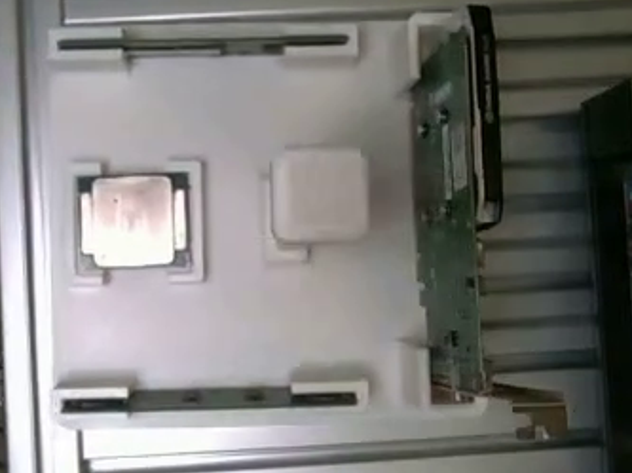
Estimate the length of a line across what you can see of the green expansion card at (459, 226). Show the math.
Physical size ~ 15.7 cm
Edge pixels: (452, 20), (465, 392)
Size in the image = sqrt((465 - 452)**2 + (392 - 20)**2) = 372 px
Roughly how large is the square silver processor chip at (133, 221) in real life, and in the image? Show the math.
Physical size ~ 5.0 cm
Edge pixels: (80, 221), (186, 221)
Size in the image = 186 - 80 = 106 px
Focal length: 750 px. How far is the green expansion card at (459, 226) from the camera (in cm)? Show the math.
Distance = focal length * physical size / size in the image = 750 * 15.7 / 372 = 31.7 cm
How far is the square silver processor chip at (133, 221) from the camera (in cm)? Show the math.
Distance = focal length * physical size / size in the image = 750 * 5.0 / 106 = 35.4 cm
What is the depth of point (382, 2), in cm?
37.8
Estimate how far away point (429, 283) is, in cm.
33.6
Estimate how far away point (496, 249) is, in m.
0.374
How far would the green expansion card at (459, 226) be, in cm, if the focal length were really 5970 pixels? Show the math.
Distance = focal length * physical size / size in the image = 5970 * 15.7 / 372 = 252.0 cm
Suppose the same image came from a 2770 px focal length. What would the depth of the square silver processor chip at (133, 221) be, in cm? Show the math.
Distance = focal length * physical size / size in the image = 2770 * 5.0 / 106 = 130.7 cm
